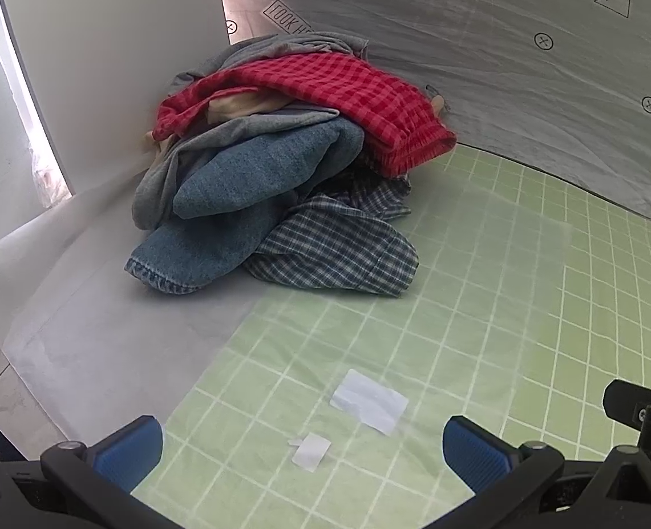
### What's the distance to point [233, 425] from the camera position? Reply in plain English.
Point [233, 425] has a depth from the camera of 316 mm.

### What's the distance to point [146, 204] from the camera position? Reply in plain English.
Point [146, 204] has a depth from the camera of 418 mm.

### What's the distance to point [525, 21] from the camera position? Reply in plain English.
Point [525, 21] has a depth from the camera of 503 mm.

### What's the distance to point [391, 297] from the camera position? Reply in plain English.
Point [391, 297] has a depth from the camera of 419 mm.

